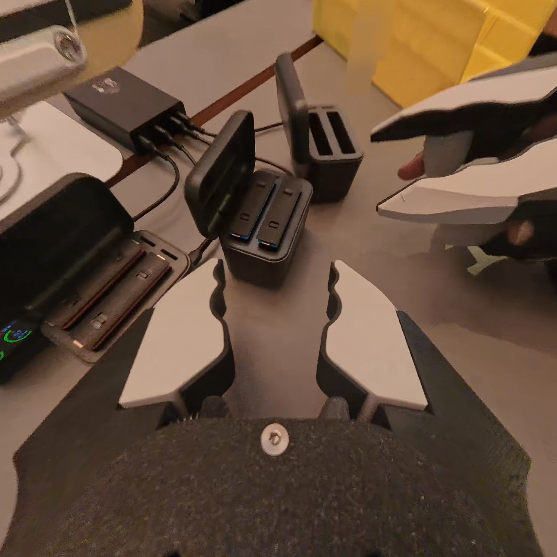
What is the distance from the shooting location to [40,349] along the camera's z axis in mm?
159

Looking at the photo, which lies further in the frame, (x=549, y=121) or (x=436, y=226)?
(x=436, y=226)

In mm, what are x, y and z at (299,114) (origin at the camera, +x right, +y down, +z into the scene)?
(13, -106, 151)

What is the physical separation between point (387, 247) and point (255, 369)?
15.7 centimetres

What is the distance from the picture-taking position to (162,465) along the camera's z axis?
0.147ft

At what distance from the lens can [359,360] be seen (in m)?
0.07

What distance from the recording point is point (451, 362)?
0.17 meters

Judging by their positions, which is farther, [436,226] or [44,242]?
[436,226]

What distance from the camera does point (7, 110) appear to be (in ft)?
0.42

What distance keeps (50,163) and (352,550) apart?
13.24 inches

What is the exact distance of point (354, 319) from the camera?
0.09 m

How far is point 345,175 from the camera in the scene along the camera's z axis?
7.93 inches

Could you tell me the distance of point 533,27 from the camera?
236 millimetres

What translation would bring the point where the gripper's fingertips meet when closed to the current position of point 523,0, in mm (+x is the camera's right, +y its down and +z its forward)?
(249, -271, 92)

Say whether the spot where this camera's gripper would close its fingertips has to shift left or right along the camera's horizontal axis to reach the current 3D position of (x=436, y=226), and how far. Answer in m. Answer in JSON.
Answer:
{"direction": "right", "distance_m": 0.155}

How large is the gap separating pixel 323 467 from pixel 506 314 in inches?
9.18

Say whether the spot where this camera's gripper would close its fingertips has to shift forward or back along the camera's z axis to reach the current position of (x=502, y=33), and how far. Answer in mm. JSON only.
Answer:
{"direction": "forward", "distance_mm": 111}

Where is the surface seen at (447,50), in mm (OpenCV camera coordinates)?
(167, -227, 232)

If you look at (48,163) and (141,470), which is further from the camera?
(48,163)

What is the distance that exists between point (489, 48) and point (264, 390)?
1.435 feet

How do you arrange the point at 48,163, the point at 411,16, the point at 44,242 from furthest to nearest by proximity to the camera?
1. the point at 411,16
2. the point at 48,163
3. the point at 44,242

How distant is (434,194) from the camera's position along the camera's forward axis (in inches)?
4.50

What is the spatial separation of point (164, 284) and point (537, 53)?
0.69m

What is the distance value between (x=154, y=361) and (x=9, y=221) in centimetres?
9.6

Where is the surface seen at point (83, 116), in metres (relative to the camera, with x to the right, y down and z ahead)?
(-0.209, -0.173, 0.250)

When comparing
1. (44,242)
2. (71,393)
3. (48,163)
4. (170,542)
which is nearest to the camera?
(170,542)

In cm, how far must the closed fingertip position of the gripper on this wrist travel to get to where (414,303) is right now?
12.8
